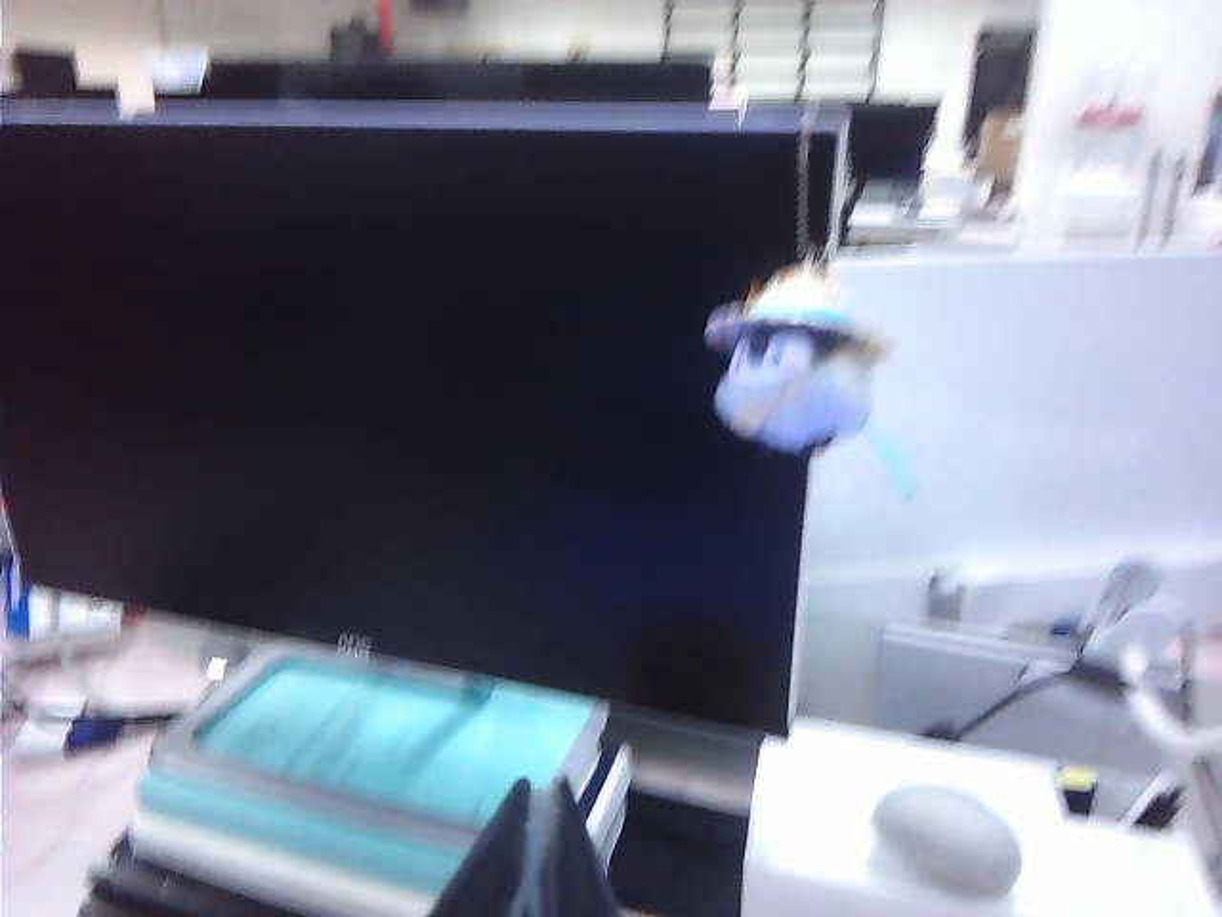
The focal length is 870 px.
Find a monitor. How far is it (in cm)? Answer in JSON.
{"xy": [401, 381], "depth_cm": 45.3}
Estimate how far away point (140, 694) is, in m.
0.79
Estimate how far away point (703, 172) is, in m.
0.37
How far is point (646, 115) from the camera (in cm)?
38.4
